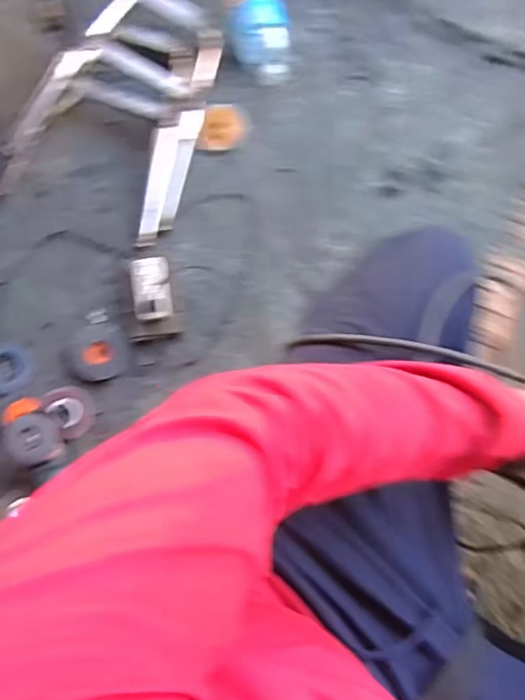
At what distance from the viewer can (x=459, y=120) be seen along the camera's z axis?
107.5 cm

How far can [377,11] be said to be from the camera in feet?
3.818

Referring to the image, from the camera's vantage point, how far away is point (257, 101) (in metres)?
1.068

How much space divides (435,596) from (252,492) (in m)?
0.266

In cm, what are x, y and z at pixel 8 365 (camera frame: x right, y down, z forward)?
(-46.8, 3.9, 94.8)

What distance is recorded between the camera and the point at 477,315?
1.909 feet

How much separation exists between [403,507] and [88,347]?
0.690 meters

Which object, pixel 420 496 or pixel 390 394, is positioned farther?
pixel 420 496

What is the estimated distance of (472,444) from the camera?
1.171ft

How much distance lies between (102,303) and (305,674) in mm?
876

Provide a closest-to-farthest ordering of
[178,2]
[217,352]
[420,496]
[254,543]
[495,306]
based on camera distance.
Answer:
[254,543] < [420,496] < [495,306] < [217,352] < [178,2]

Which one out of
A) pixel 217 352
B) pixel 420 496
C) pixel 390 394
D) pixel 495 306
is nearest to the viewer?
pixel 390 394

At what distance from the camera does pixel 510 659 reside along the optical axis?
0.431 meters

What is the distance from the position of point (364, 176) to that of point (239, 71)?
294 mm

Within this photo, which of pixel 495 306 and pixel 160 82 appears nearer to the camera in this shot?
pixel 495 306

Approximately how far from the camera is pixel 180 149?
102.7 centimetres

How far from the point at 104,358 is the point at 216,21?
63.2 centimetres

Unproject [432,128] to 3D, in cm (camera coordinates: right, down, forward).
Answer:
(29.4, -36.5, 107.1)

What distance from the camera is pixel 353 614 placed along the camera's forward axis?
38.0cm

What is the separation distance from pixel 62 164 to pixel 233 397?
3.123ft

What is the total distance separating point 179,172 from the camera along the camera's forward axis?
102.4cm

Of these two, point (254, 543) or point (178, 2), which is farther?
point (178, 2)

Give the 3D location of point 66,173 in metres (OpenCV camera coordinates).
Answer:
(-0.380, -0.314, 1.079)
